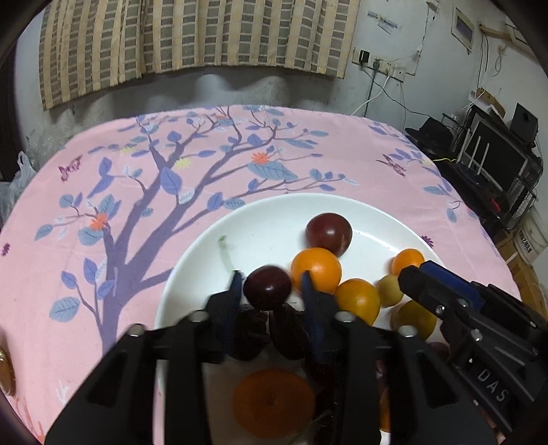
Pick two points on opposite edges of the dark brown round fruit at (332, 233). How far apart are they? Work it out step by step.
Actual size ~ 4.0 cm
Edges: (306, 225), (351, 240)
Size in the image = sqrt((351 - 306)**2 + (240 - 225)**2) = 47 px
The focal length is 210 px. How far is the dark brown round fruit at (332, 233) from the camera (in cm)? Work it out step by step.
Depth = focal length * actual size / size in the image = 210 * 4.0 / 47 = 17.9 cm
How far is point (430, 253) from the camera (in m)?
0.172
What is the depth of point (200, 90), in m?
0.722
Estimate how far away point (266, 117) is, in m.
0.397
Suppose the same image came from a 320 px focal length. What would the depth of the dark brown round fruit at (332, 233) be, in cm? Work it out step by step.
Depth = focal length * actual size / size in the image = 320 * 4.0 / 47 = 27.2 cm
